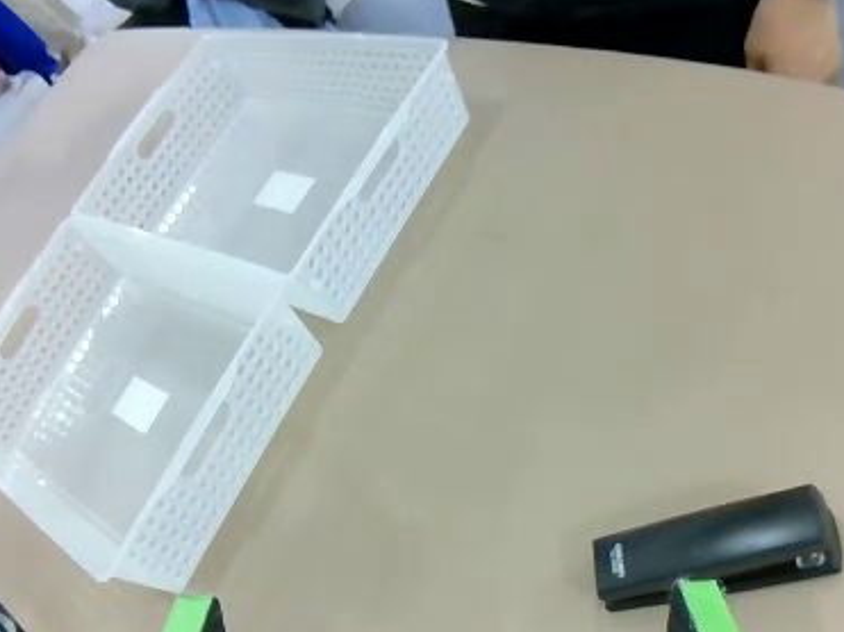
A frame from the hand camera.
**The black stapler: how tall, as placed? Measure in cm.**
5.2

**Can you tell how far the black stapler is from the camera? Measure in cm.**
33.3

